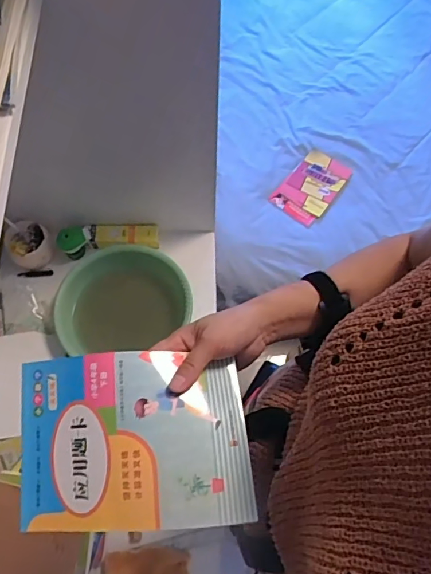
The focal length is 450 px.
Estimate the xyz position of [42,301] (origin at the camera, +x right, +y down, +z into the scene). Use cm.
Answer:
(-39.6, 3.2, 103.7)

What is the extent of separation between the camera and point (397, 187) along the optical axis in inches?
60.11

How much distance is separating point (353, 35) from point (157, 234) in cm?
122.5

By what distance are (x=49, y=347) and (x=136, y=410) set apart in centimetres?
67.3

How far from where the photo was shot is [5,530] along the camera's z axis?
2.364 feet

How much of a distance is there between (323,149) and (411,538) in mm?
1450

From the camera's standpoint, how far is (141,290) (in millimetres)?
1034

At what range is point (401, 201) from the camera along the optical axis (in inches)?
59.27

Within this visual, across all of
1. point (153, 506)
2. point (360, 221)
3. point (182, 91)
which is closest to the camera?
point (153, 506)

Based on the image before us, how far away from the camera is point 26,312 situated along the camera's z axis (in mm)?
1011

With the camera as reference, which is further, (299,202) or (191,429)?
(299,202)

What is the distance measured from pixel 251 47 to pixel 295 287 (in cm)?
149.3

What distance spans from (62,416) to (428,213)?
4.564ft

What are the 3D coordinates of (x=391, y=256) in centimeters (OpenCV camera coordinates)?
(17.8, -3.0, 45.9)

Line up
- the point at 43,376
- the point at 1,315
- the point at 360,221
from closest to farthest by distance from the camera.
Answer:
the point at 43,376, the point at 1,315, the point at 360,221

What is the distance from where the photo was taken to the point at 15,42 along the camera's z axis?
0.485 m

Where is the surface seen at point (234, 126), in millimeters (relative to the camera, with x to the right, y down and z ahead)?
(63, -539, 1530)

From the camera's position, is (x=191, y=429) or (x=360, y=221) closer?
(x=191, y=429)

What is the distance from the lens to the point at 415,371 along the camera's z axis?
262 mm

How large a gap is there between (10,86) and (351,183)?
1.242 meters

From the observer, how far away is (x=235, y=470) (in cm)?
38.0

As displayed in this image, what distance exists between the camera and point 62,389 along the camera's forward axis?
413mm

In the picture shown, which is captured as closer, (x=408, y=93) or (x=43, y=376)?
(x=43, y=376)
